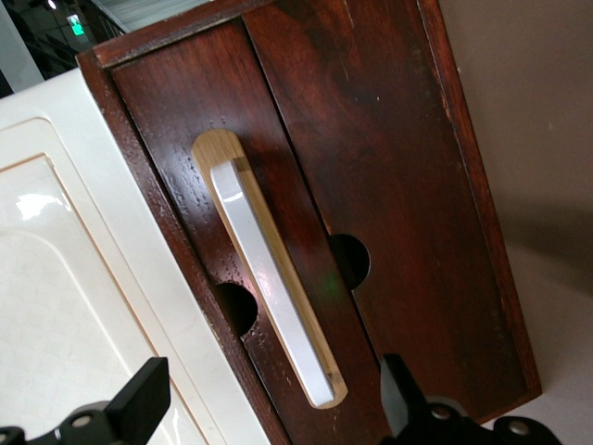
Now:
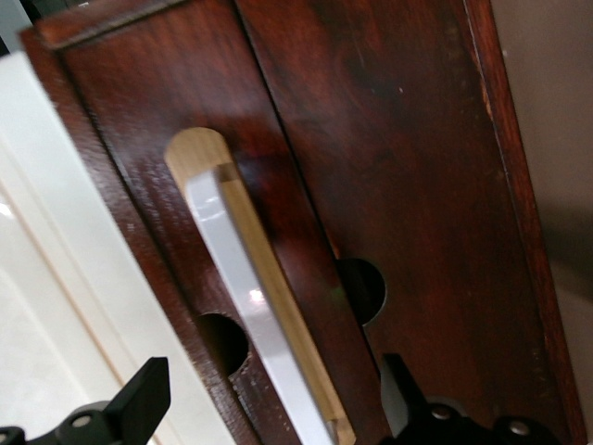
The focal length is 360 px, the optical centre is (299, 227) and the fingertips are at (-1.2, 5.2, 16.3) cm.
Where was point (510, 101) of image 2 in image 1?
[465, 107]
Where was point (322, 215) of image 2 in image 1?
[317, 199]
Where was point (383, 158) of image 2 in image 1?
[365, 153]
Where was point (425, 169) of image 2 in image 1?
[399, 161]
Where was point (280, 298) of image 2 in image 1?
[283, 269]
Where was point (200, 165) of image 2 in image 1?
[219, 158]
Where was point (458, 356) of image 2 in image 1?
[431, 317]
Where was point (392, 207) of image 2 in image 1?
[373, 192]
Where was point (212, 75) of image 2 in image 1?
[228, 87]
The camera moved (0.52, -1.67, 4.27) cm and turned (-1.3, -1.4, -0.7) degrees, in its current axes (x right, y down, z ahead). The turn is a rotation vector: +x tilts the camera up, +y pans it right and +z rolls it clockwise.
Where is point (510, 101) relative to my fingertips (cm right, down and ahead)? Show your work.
Same point in image 1: (465, 107)
Lens distortion: small
Without the rotation = (465, 107) rotated by (1.3, 1.4, 0.7) degrees = (479, 99)
Shift in x = 479 - 510 = -31 px
Pixels from centre = 479 - 299 = 180 px
Depth = (focal length × move right - pixels from centre × move ahead) / shift = (360 × 0.52 - 180 × 4.27) / (-31) = (187.2 - 768.6) / (-31) = -581.4 / (-31) = 18.8 cm
Right of the camera = (x - centre x) × depth / focal length = (510 - 299) × 18.8 / 360 = 11.0 cm
Down from the camera = (y - centre y) × depth / focal length = (101 - 227) × 18.8 / 360 = -6.6 cm
Offset = (right, down, depth) - fingertips = (11.0, -6.6, 18.8) - (-1.2, 5.2, 16.3) = (12.2, -11.8, 2.5) cm
Is that point where the fingertips would close? no
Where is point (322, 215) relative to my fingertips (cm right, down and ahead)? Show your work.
Same point in image 1: (317, 199)
Lens distortion: small
Without the rotation = (317, 199) rotated by (1.3, 1.4, 0.7) degrees = (326, 191)
Shift in y = 191 - 215 = -24 px
Pixels from centre = 191 - 227 = -36 px
Depth = (focal length × move down - pixels from centre × move ahead) / shift = (360 × (-1.67) - (-36) × 4.27) / (-24) = (-601.2 - (-153.72)) / (-24) = -447.48 / (-24) = 18.6 cm
Right of the camera = (x - centre x) × depth / focal length = (322 - 299) × 18.6 / 360 = 1.2 cm
Down from the camera = (y - centre y) × depth / focal length = (215 - 227) × 18.6 / 360 = -0.6 cm
Offset = (right, down, depth) - fingertips = (1.2, -0.6, 18.6) - (-1.2, 5.2, 16.3) = (2.4, -5.8, 2.3) cm
Is that point where the fingertips would close? no
